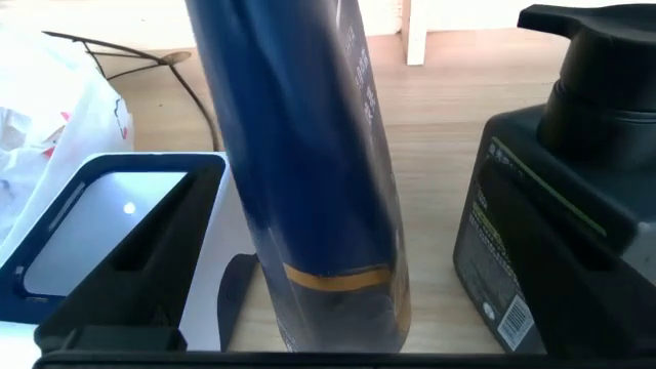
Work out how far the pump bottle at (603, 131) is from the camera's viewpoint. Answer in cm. From the viewpoint of this photo, the pump bottle at (603, 131) is 8.8 cm away.
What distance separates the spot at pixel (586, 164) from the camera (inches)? Measured from the camera, the spot at pixel (586, 164) is 3.7 in away.
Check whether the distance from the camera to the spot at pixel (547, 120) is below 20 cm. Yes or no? Yes
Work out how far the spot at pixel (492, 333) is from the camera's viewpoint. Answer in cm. The z-distance from the camera to the spot at pixel (492, 333) is 16.5 cm.
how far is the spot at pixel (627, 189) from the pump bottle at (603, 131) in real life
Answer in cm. In the real scene, the pump bottle at (603, 131) and the spot at pixel (627, 189) are separated by 1.6 cm, point to point.
